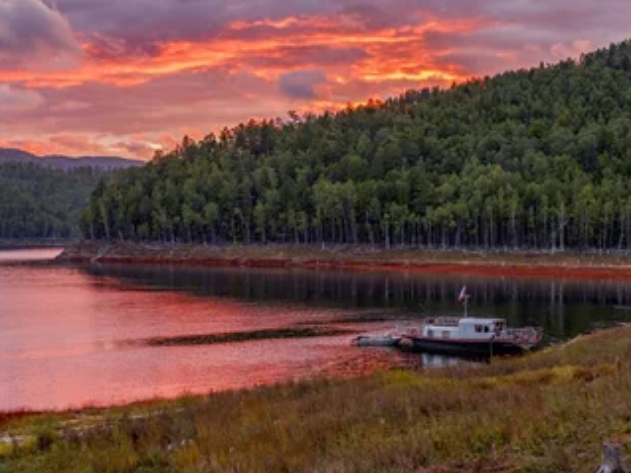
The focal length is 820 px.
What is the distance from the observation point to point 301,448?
20777mm

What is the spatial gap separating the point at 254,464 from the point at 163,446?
5740 millimetres

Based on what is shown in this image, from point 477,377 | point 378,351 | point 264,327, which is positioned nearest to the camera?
point 477,377

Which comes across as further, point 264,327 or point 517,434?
point 264,327

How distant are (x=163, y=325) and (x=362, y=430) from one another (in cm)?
5330

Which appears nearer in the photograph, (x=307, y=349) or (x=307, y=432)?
(x=307, y=432)

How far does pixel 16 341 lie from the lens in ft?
210

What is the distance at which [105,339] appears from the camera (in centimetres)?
6470

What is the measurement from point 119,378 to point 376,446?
3249 centimetres

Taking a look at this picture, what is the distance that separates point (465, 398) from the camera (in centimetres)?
2495

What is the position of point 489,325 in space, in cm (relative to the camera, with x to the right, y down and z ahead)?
(1276, 654, 5961)

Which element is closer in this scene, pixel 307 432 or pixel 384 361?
pixel 307 432

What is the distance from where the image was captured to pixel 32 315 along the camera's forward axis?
8009 cm

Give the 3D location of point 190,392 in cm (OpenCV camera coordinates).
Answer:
(-659, 829, 4339)

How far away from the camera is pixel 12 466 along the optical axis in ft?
79.1

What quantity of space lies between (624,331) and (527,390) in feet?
88.8

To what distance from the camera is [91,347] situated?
6076cm

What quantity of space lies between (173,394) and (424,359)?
19470mm

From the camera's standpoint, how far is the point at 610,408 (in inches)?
762

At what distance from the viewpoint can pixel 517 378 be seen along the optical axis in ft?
102

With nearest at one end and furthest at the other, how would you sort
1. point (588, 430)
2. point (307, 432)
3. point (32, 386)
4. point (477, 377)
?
1. point (588, 430)
2. point (307, 432)
3. point (477, 377)
4. point (32, 386)

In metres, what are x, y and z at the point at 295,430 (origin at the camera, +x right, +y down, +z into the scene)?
(-0.55, 5.41, 22.74)

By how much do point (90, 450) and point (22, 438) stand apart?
25.2ft
